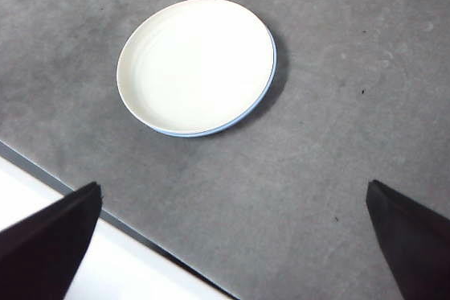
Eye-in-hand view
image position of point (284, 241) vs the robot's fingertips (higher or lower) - Lower.
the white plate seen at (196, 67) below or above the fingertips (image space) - Above.
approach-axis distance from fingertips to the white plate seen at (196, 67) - 36.3 centimetres.
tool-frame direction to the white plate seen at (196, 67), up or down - Down.
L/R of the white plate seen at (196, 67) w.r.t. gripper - Left.
